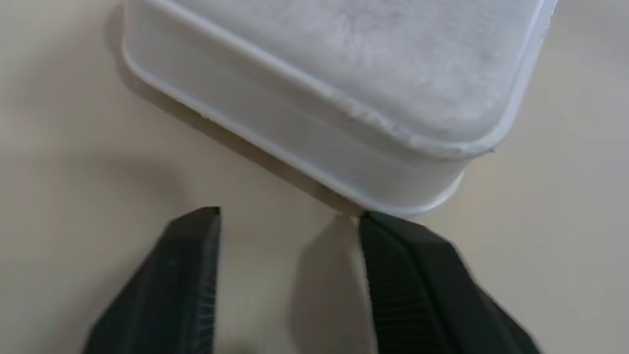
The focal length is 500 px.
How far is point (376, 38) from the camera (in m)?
0.095
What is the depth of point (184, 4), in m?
0.098
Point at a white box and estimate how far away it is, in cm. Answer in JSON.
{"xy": [358, 30], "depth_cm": 9.5}
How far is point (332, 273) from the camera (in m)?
0.105
